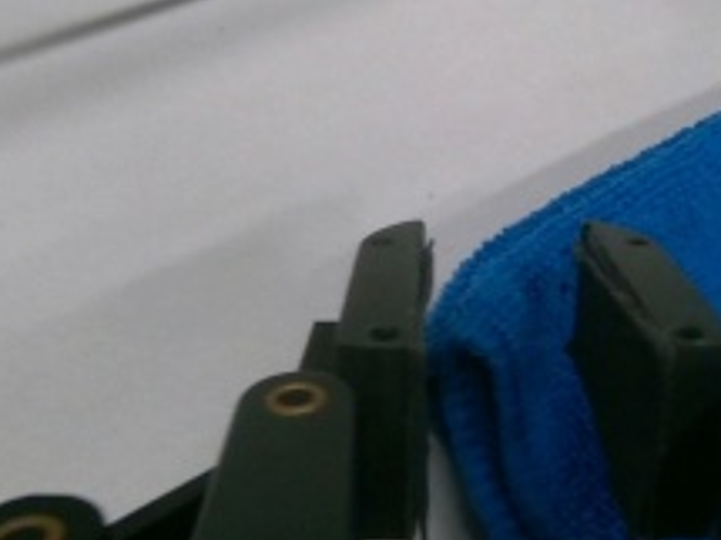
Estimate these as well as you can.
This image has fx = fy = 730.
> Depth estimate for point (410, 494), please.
7.7 centimeters
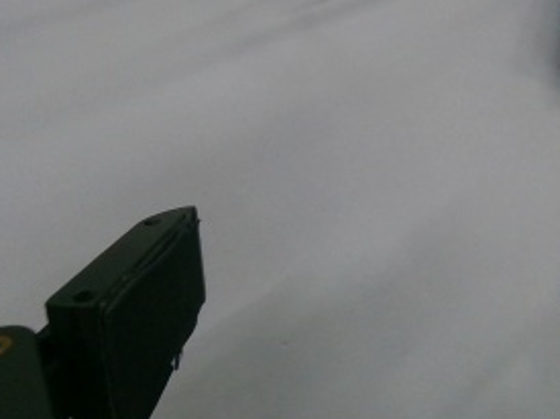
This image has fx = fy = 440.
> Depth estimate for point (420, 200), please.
15.1 centimeters
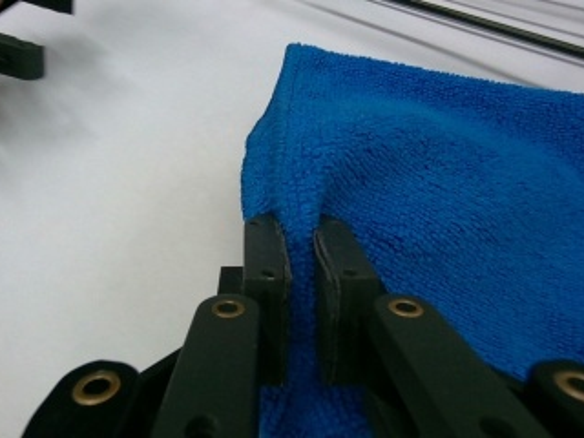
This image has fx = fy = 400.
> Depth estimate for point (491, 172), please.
14.6 centimeters
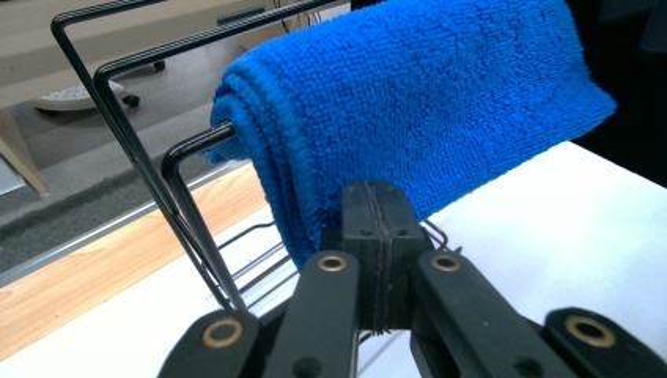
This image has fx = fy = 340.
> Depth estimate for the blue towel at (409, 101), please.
12.2 centimeters
